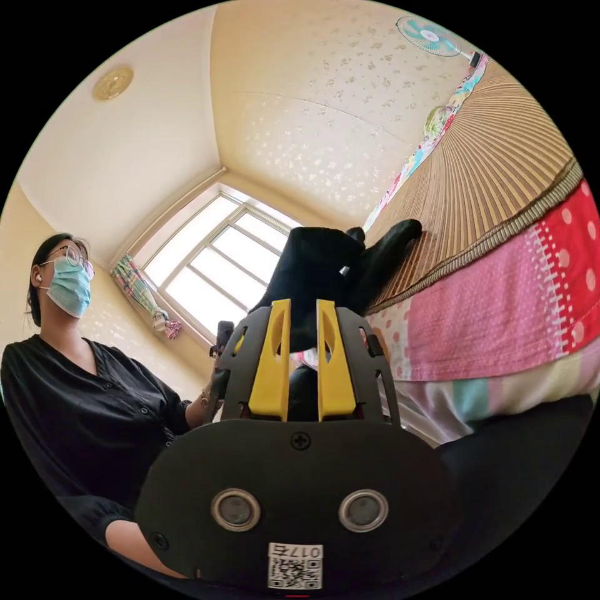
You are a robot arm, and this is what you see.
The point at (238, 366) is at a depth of 0.07 m.
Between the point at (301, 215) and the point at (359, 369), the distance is 2.55 m.
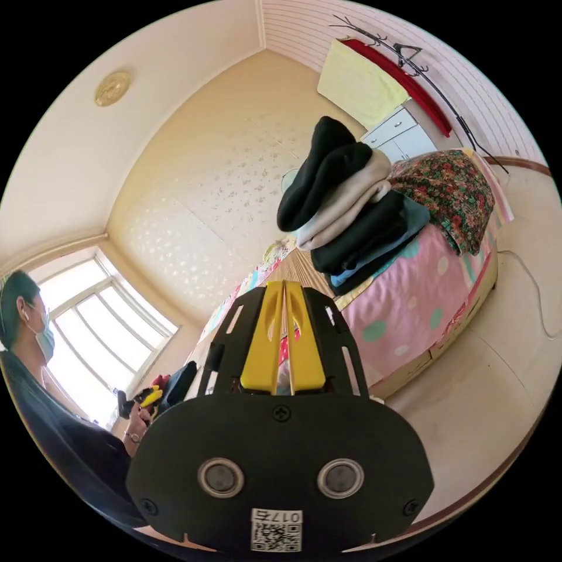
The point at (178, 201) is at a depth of 1.69 m.
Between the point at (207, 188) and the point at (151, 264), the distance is 1.46 m.
